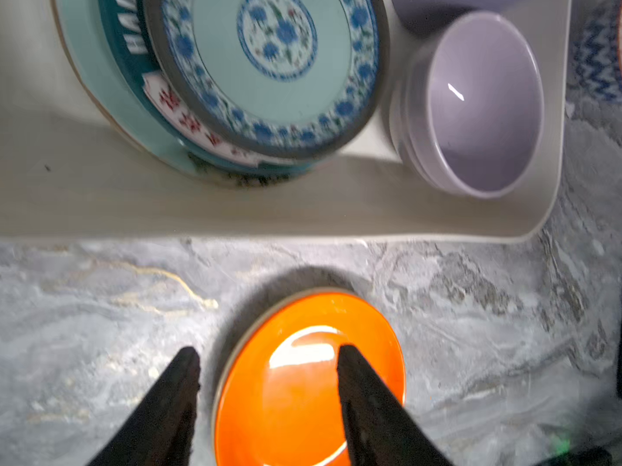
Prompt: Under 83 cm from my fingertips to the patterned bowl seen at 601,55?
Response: Yes

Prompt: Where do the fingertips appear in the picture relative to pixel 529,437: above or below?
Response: Above

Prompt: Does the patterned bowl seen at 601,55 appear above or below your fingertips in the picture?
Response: Above

